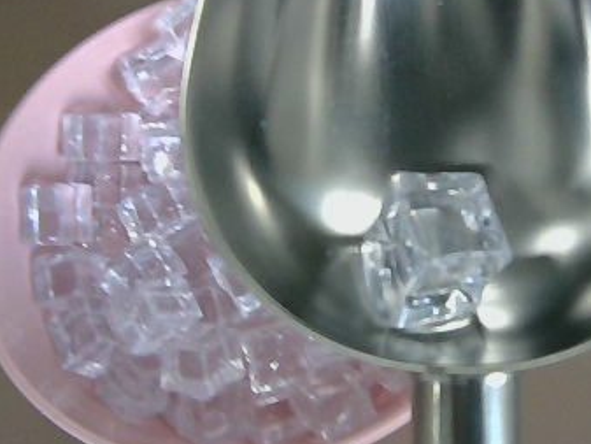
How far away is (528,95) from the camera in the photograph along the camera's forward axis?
15.7 centimetres

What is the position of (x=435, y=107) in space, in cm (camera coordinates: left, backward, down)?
(-2.8, -16.1, -2.3)

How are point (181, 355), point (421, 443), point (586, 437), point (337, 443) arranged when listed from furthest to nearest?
point (586, 437)
point (181, 355)
point (337, 443)
point (421, 443)

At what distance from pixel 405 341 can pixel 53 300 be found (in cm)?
21.8

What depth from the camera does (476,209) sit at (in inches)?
5.74

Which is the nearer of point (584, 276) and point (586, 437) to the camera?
point (584, 276)

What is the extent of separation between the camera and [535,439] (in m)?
0.344

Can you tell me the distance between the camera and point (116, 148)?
13.17 inches

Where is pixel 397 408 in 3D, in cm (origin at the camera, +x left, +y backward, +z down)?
(-3.6, -28.4, 6.5)

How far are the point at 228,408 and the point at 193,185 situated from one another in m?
0.187

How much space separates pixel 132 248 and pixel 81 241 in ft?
0.064

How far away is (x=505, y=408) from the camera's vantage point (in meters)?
0.125

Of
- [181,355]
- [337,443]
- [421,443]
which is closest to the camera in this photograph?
[421,443]

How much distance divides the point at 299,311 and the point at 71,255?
8.18 inches

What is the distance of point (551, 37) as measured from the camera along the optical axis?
158mm

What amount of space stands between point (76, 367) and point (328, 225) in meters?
0.189

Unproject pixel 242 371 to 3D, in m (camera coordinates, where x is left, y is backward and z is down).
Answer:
(0.020, -0.314, 0.057)

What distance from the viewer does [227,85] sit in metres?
0.152

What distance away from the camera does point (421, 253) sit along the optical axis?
14.2cm

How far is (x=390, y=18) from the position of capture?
164mm

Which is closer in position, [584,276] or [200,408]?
[584,276]

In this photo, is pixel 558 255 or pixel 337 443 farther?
pixel 337 443

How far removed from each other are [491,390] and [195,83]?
74 millimetres
